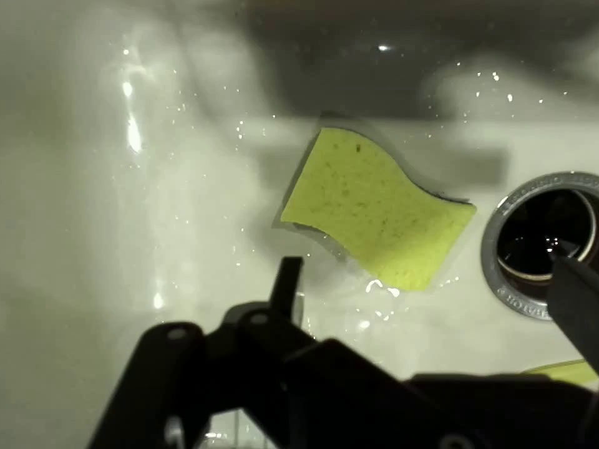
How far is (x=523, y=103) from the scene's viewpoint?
28.1 centimetres

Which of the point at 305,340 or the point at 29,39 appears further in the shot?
the point at 29,39

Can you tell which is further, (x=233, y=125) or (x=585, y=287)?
(x=233, y=125)

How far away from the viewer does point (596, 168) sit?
28.4 centimetres

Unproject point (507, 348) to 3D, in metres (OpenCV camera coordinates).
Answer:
(0.155, 0.093, 0.329)

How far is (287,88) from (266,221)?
0.094 meters

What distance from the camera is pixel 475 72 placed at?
0.282 m

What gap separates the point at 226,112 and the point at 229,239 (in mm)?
92

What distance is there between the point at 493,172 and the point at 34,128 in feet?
0.977

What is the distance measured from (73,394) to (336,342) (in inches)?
11.49

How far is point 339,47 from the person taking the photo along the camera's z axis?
29.3cm

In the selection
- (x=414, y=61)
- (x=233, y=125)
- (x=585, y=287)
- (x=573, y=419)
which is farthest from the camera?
(x=233, y=125)

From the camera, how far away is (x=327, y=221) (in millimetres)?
325

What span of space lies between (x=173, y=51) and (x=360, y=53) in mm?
124

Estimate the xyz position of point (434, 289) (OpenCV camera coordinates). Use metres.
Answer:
(0.099, 0.048, 0.328)

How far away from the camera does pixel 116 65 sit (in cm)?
32.0

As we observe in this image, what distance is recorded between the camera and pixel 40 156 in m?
0.305

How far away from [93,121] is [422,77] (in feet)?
0.728

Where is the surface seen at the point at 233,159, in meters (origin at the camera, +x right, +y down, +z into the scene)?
(-0.046, -0.046, 0.329)

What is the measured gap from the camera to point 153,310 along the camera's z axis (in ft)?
1.199

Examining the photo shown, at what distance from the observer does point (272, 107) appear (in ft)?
1.027

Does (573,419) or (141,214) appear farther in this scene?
(141,214)

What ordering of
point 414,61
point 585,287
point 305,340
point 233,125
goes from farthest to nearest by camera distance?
point 233,125 > point 414,61 > point 585,287 > point 305,340
